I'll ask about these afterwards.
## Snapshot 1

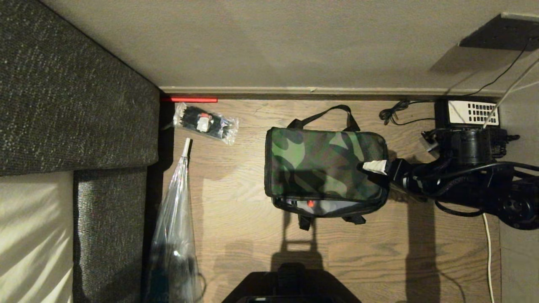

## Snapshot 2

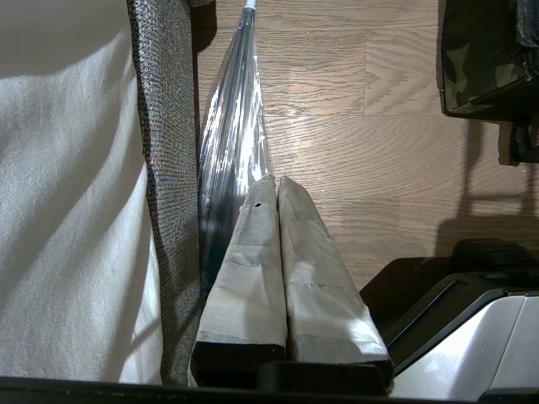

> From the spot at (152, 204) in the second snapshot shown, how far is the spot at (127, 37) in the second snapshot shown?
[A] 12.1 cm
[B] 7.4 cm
A
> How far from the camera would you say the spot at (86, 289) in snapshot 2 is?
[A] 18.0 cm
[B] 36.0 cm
A
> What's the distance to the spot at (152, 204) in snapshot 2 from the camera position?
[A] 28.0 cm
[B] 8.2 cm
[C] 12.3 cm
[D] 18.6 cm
A
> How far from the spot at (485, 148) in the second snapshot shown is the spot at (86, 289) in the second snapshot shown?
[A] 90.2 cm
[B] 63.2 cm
B
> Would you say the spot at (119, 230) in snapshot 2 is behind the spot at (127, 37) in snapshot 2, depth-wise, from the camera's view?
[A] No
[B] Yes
A
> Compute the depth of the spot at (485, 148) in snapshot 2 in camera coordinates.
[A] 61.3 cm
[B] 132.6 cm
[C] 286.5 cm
A
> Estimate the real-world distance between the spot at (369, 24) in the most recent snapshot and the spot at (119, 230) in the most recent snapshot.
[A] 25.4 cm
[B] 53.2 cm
B
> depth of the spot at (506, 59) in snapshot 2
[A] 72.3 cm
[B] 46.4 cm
B
